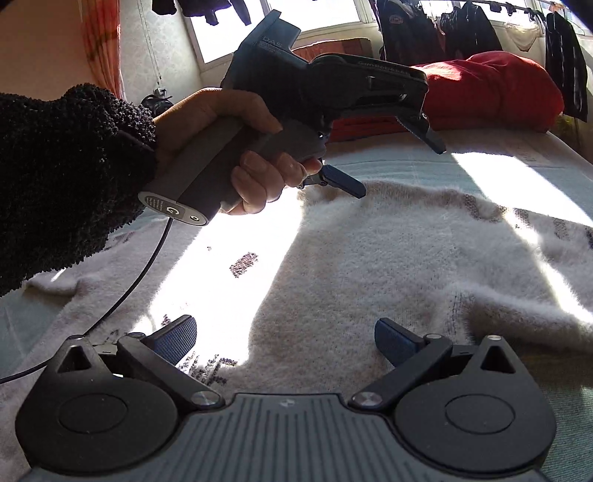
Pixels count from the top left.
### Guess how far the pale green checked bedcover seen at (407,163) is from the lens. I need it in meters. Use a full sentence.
The z-distance from the camera to the pale green checked bedcover seen at (407,163) is 0.391m.

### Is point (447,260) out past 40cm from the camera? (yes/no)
No

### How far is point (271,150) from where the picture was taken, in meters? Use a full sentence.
The camera sees point (271,150) at a depth of 0.171m.

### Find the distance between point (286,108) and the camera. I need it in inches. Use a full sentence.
The camera sees point (286,108) at a depth of 6.8in.

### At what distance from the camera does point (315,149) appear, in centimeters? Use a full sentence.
From where the picture was taken, point (315,149) is about 19.6cm away.

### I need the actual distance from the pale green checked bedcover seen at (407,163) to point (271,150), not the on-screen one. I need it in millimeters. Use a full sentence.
The estimated distance from point (271,150) to the pale green checked bedcover seen at (407,163) is 307mm.

